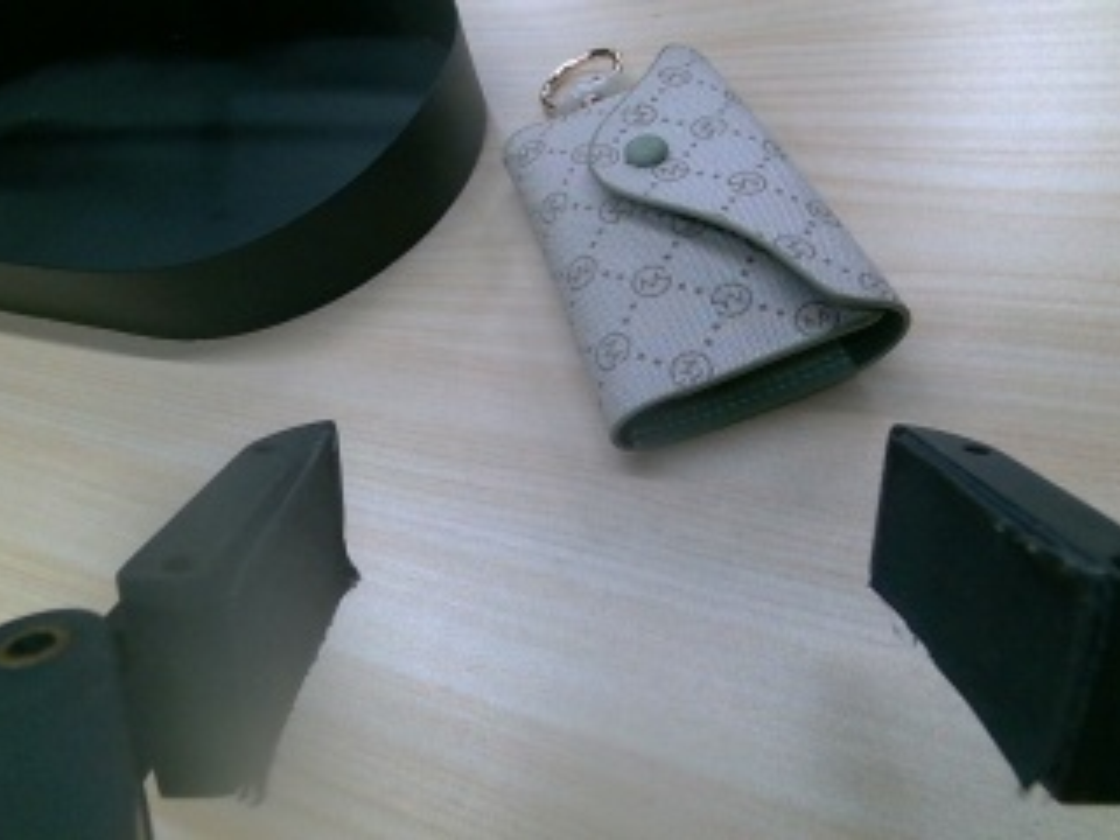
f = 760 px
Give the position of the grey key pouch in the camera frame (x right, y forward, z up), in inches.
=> (1.4, 6.6, 1.5)
